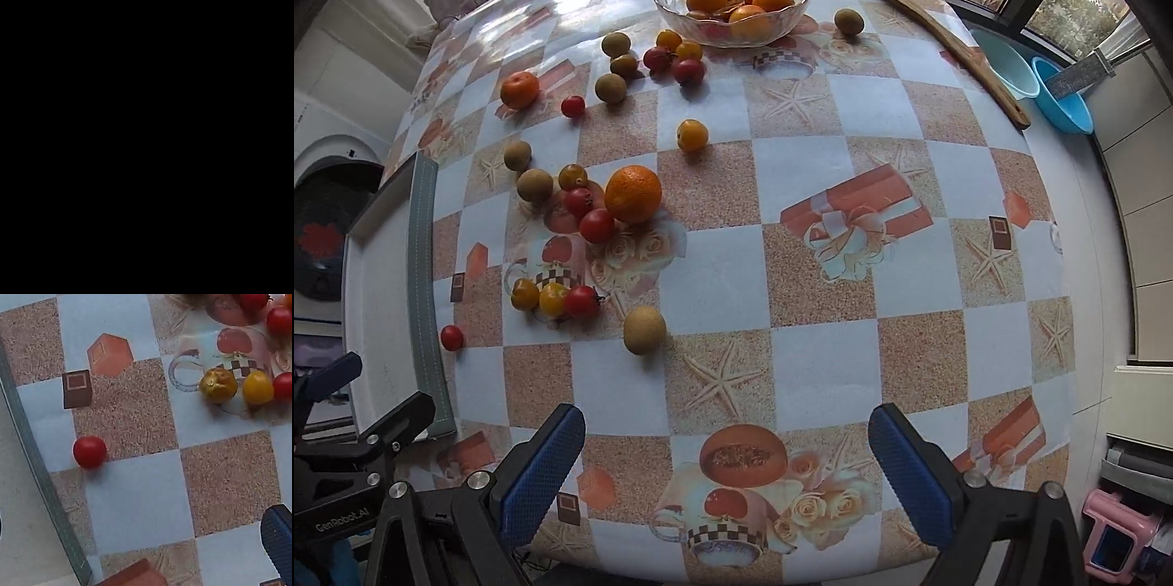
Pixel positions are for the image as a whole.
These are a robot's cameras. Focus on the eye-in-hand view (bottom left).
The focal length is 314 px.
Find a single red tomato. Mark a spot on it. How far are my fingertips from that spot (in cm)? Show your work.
Where the fingertips would meet: pixel (128, 496), depth ≈ 13.1 cm
Single red tomato: pixel (89, 452), depth ≈ 19.0 cm
Forward = object depth - fingertip depth = 19.0 - 13.1 = 5.9 cm
Right of the fingertips ≈ -2.4 cm
Down from the fingertips ≈ -1.2 cm
Distance = √(forward² + right² + down²) = √(5.9² + (-2.4)² + (-1.2)²) = 6.5 cm
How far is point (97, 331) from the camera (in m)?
0.215
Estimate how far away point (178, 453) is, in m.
0.203
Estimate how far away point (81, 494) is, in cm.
20.3
